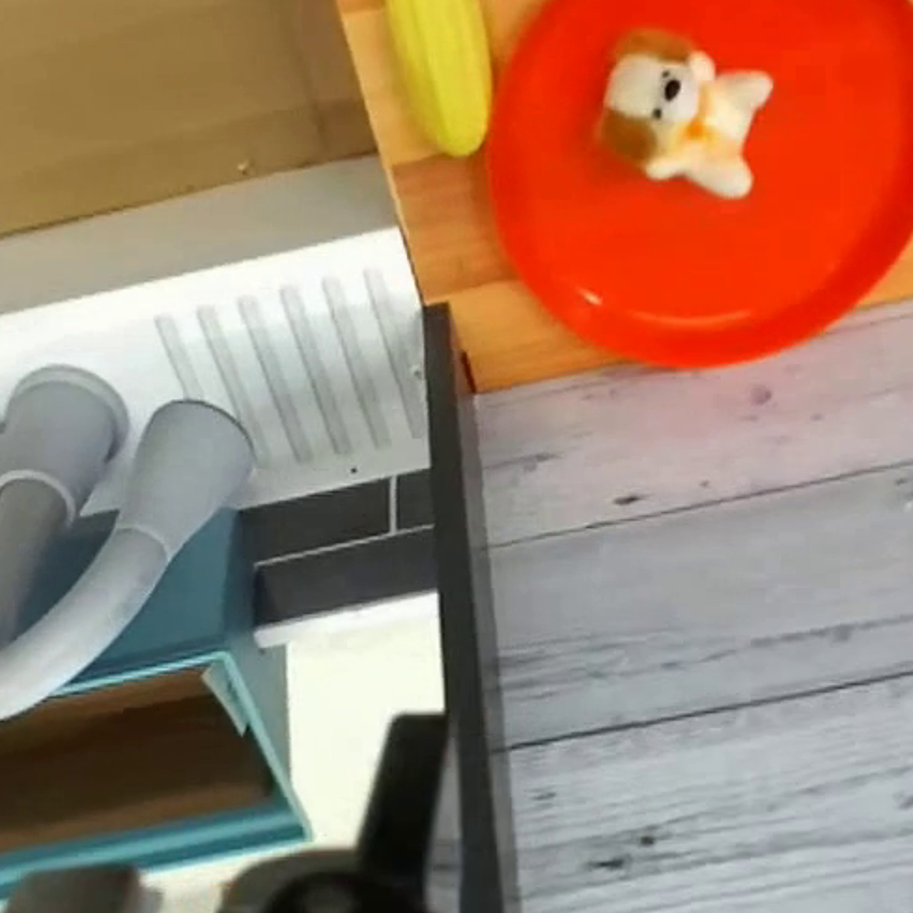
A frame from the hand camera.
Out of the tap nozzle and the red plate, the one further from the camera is the red plate.
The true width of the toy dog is 6 cm.
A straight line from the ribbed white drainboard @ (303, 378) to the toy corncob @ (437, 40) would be 17 cm long.
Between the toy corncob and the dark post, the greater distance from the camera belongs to the toy corncob.
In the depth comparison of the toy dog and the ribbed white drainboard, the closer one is the toy dog.
